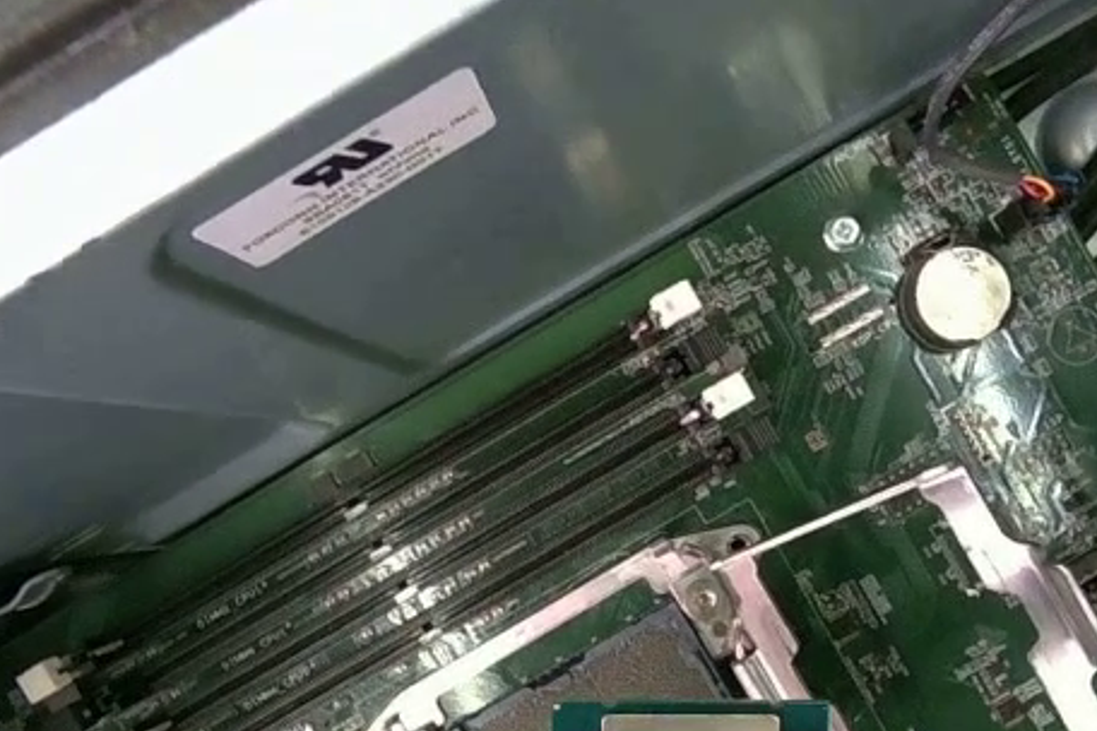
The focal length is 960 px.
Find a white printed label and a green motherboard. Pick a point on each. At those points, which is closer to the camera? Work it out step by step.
White printed label: at (402, 143), depth ~ 9.3 cm
Green motherboard: at (236, 664), depth ~ 20.8 cm
Compare the depths: 9.3 < 20.8
Closer: white printed label
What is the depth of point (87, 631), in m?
0.207
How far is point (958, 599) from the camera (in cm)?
20.7
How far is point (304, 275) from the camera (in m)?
0.112
